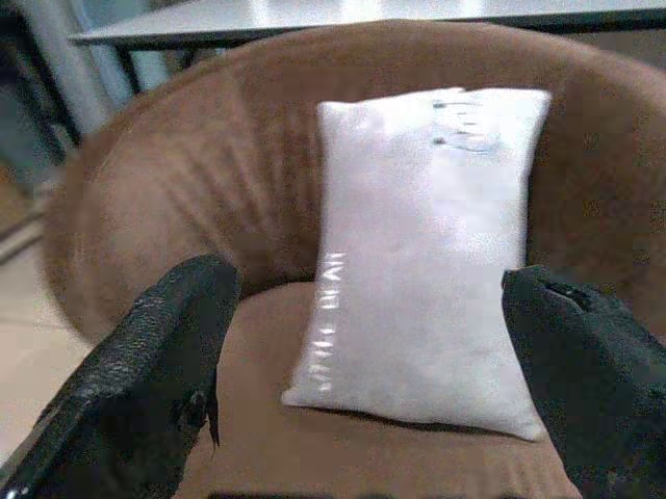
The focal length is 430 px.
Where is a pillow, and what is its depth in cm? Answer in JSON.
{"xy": [426, 251], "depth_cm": 44.5}
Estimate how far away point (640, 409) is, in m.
0.06
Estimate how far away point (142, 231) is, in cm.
55.1
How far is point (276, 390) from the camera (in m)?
0.52
